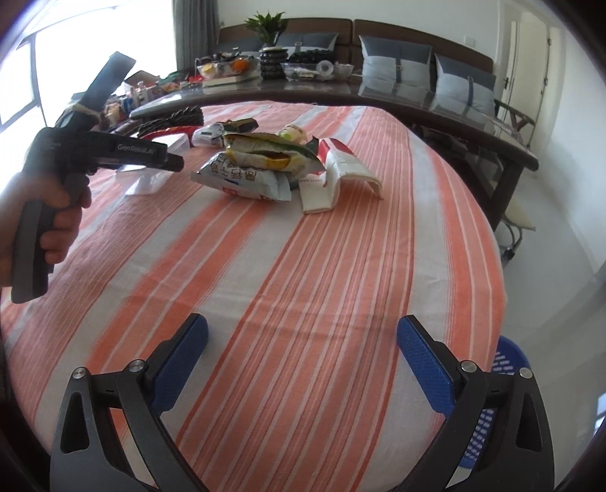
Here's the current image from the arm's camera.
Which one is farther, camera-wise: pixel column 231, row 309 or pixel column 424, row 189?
Pixel column 424, row 189 is farther.
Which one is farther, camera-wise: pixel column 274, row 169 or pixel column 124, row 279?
Pixel column 274, row 169 is farther.
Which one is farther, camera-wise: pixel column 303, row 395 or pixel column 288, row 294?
Pixel column 288, row 294 is farther.
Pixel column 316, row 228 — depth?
Somewhere near 0.168 metres.
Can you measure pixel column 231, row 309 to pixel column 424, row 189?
Around 0.199 metres, point to point.
